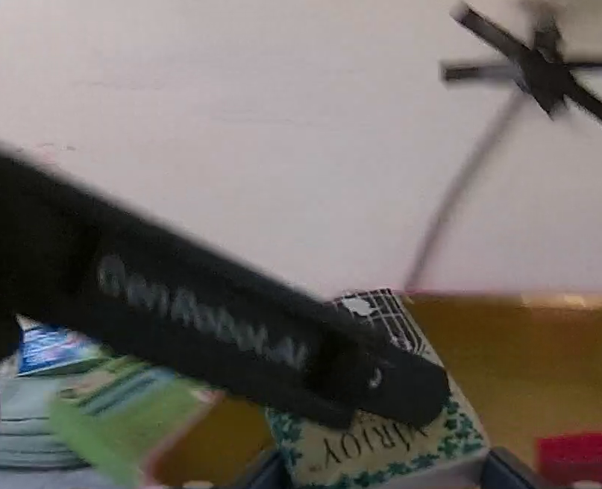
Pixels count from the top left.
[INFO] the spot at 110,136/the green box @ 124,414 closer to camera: the green box @ 124,414
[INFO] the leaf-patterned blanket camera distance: not in the image
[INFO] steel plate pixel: not found
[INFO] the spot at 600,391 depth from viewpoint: 14.1 in
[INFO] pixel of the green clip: not in frame
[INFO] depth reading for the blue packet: 16.3 in
